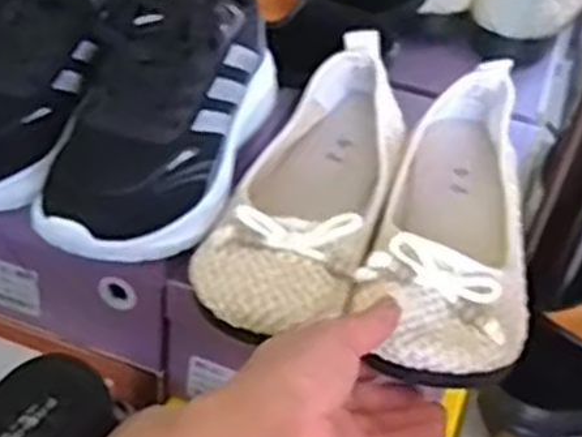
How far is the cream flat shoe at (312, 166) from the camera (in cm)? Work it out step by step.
Edge pixels: (379, 39), (205, 308)
True span parallel to the image plane ≈ 19.5 cm
Span in pixels = sqrt((379 - 205)^2 + (308 - 39)^2) = 320 px
Focal length ≈ 920 px
Distance from the camera = focal length * true span / span in pixels = 920 * 19.5 / 320 = 56.1 cm
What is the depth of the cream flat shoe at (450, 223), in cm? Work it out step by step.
Edge pixels: (462, 75), (483, 382)
True span parallel to the image plane ≈ 18.0 cm
Span in pixels = sqrt((483 - 462)^2 + (382 - 75)^2) = 308 px
Distance from the camera = focal length * true span / span in pixels = 920 * 18.0 / 308 = 53.8 cm
